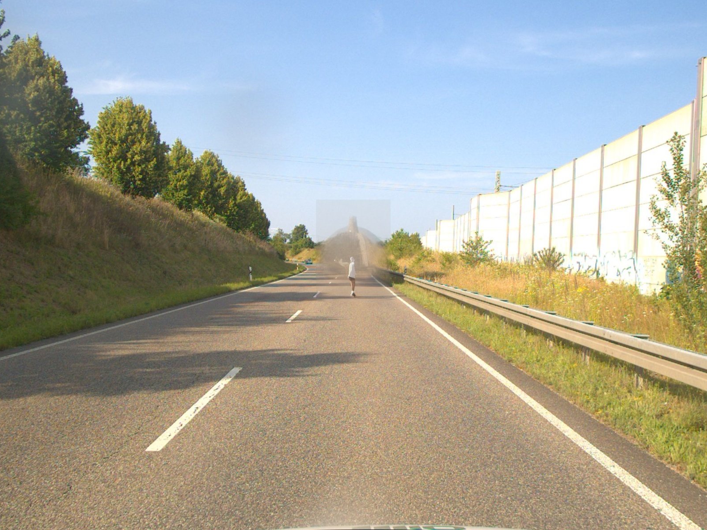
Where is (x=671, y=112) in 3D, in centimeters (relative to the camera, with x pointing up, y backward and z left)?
(530, -2570, -1160)

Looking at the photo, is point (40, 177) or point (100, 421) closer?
point (100, 421)

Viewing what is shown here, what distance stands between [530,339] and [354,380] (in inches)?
208

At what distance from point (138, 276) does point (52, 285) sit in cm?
906

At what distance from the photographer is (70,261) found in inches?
1014

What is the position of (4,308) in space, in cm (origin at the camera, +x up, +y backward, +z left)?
(-102, -1782, 860)

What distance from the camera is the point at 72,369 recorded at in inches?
382

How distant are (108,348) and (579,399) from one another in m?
7.75

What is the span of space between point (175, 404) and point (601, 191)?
1177 inches

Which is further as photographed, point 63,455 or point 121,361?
point 121,361

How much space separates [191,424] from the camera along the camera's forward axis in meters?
6.61

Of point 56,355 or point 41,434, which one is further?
point 56,355

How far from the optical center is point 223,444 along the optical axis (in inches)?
235

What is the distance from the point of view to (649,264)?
2743 cm

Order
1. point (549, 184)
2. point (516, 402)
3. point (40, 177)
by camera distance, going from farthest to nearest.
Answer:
point (549, 184)
point (40, 177)
point (516, 402)

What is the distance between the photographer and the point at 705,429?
6.36m

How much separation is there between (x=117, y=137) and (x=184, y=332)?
3803 centimetres

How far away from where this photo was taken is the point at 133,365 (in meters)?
10.1

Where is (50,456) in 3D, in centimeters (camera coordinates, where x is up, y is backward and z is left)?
(-140, -555, 233)

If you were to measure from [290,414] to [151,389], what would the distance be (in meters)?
2.12

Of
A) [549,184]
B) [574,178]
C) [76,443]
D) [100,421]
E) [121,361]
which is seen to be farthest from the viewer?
[549,184]

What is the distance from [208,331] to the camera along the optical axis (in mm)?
15070

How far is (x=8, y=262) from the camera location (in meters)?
21.5
